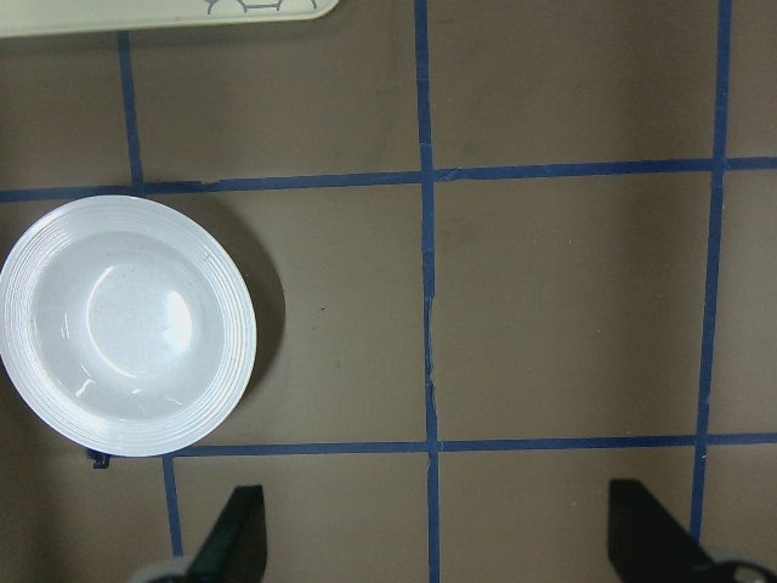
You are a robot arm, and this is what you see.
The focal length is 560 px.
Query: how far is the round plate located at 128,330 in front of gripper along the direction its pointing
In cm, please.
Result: 33.3 centimeters
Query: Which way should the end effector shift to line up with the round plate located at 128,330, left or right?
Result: left
